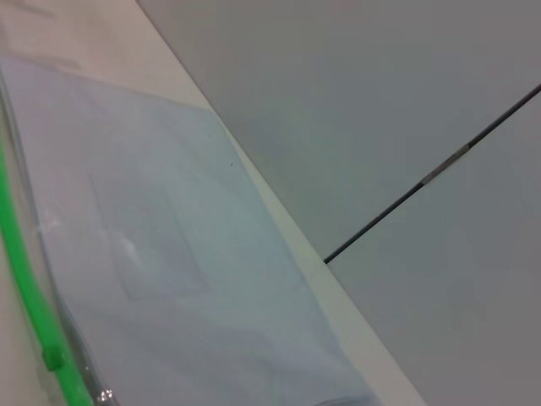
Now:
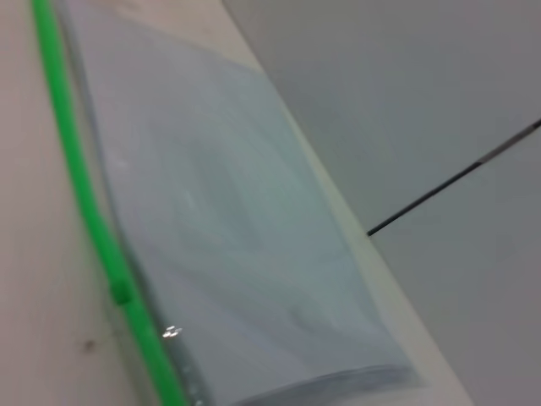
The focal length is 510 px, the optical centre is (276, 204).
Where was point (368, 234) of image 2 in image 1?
[325, 262]
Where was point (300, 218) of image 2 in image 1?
[252, 254]
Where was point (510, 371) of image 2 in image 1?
[474, 388]
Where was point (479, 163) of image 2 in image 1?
[422, 185]
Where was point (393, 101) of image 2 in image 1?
[336, 129]
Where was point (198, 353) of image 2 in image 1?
out of view
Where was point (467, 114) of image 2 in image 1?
[406, 138]
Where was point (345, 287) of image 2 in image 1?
[301, 319]
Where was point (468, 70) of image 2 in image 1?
[403, 96]
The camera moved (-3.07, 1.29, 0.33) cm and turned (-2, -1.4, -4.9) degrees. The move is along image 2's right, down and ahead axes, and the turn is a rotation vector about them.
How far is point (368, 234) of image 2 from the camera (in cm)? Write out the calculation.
Match in image 1: (325, 262)
Lens distortion: small
Corrected for the turn = (325, 262) rotated by (2, 1.4, 4.9) degrees = (333, 249)
Disparity in x = 333 - 368 = -35 px
Pixels from centre = 333 - 276 = 57 px
Depth = (focal length * move right - pixels from centre * move ahead) / disparity = (510 * (-3.07) - 57 * 0.33) / (-35) = (-1565.7 - 18.81) / (-35) = -1584.51 / (-35) = 45.3 cm
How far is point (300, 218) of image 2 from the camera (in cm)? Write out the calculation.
Match in image 1: (252, 254)
Lens distortion: small
Corrected for the turn = (252, 254) rotated by (2, 1.4, 4.9) degrees = (261, 234)
Disparity in x = 261 - 300 = -39 px
Pixels from centre = 261 - 276 = -15 px
Depth = (focal length * move right - pixels from centre * move ahead) / disparity = (510 * (-3.07) - (-15) * 0.33) / (-39) = (-1565.7 - (-4.95)) / (-39) = -1560.75 / (-39) = 40.0 cm
